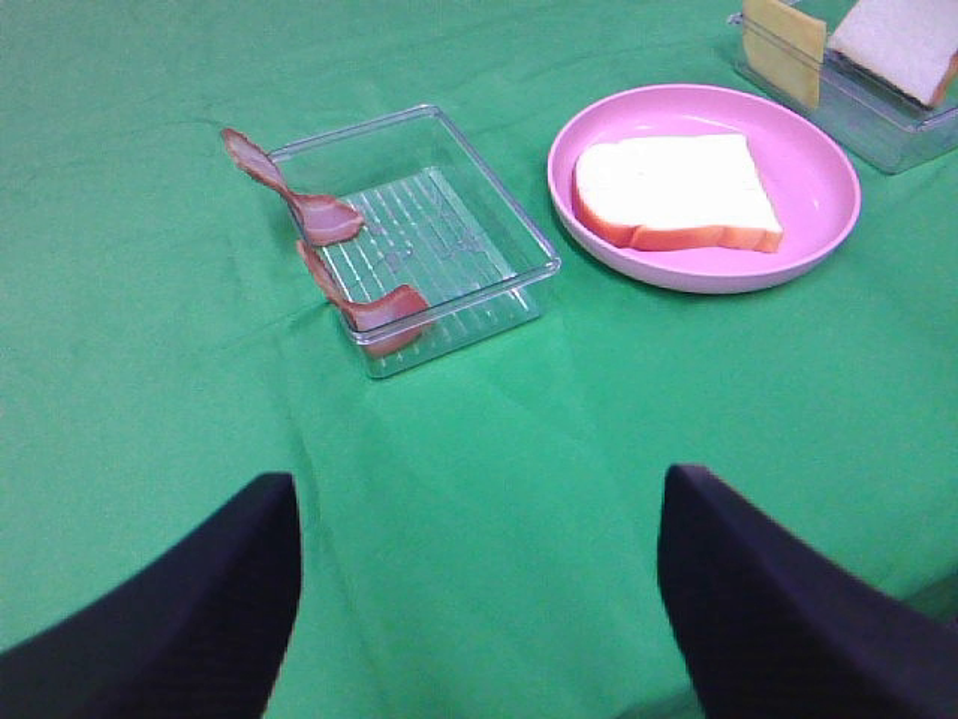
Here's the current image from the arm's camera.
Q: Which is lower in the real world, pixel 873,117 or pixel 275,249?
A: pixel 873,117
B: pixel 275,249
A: B
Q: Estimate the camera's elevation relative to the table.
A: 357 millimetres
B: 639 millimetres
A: A
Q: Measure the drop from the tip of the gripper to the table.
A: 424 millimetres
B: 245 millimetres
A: B
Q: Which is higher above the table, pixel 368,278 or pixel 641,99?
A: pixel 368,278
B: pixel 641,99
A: B
